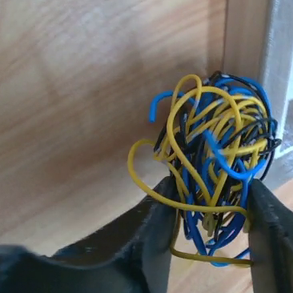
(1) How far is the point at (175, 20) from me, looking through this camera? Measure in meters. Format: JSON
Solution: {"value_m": 0.135}
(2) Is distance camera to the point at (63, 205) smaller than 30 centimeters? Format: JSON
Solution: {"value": true}
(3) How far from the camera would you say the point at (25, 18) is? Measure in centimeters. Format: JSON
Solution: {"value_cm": 11.0}
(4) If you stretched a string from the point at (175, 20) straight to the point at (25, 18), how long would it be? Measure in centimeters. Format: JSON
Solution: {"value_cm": 5.4}
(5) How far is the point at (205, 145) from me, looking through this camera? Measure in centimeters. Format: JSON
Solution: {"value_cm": 12.8}
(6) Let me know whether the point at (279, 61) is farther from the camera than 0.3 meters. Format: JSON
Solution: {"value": false}
